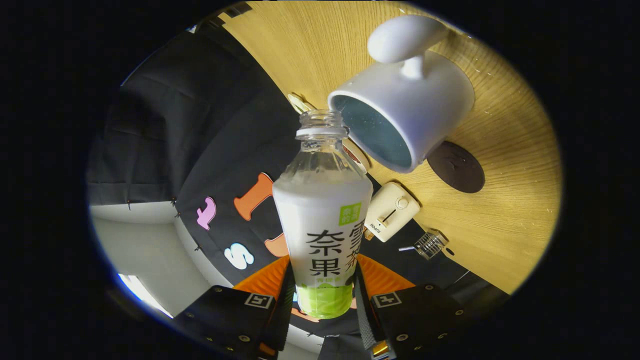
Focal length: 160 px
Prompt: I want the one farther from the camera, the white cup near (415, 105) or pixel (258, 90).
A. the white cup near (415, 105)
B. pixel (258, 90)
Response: B. pixel (258, 90)

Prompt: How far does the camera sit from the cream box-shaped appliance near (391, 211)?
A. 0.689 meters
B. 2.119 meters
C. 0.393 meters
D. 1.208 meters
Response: C. 0.393 meters

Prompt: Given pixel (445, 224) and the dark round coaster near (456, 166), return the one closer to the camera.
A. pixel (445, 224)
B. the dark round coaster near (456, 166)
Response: B. the dark round coaster near (456, 166)

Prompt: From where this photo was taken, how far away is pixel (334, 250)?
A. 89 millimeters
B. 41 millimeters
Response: A. 89 millimeters

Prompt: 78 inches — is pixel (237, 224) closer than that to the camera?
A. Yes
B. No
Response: A. Yes

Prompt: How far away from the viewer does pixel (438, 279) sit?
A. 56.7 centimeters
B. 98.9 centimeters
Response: A. 56.7 centimeters

